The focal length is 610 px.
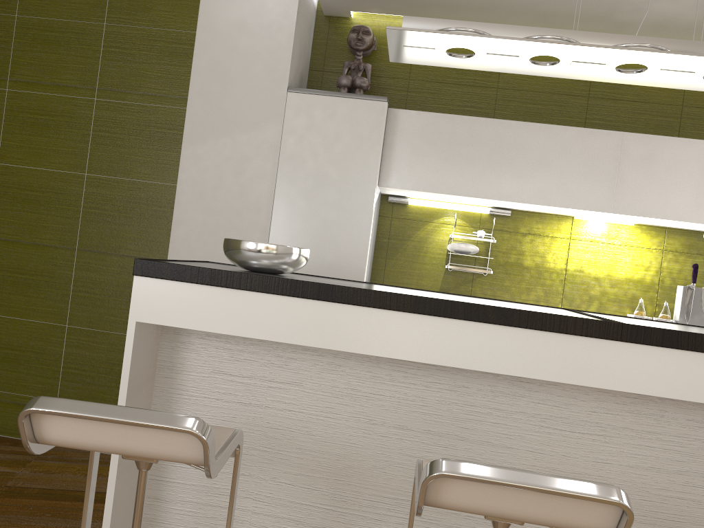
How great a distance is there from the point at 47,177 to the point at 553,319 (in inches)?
112

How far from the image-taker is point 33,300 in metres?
3.37

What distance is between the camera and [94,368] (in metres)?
3.33

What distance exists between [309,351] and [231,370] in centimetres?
28

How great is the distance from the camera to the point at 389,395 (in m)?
2.03

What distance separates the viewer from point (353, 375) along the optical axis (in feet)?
6.69

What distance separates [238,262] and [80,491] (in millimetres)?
1525

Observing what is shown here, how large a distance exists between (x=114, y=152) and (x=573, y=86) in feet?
8.61

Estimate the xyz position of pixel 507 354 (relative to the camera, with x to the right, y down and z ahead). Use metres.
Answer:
(0.46, 0.26, 1.79)

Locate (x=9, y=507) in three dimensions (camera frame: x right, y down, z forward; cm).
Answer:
(-144, 102, 256)

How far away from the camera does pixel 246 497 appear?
2073 millimetres

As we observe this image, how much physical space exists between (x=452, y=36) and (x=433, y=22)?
0.13 meters

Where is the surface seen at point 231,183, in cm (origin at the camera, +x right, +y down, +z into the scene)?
(-65, -43, 326)

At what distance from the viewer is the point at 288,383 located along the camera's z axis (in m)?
2.06

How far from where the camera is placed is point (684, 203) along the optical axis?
10.3 ft

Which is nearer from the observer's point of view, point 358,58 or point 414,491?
point 414,491

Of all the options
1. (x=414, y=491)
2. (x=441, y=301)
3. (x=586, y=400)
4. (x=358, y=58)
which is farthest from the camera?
(x=358, y=58)

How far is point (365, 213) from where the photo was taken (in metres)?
3.19

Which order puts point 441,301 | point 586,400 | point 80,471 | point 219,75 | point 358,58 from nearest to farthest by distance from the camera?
1. point 441,301
2. point 586,400
3. point 80,471
4. point 219,75
5. point 358,58

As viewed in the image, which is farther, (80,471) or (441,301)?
(80,471)

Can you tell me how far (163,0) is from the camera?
130 inches

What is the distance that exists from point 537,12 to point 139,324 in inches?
104

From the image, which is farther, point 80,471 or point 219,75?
point 219,75
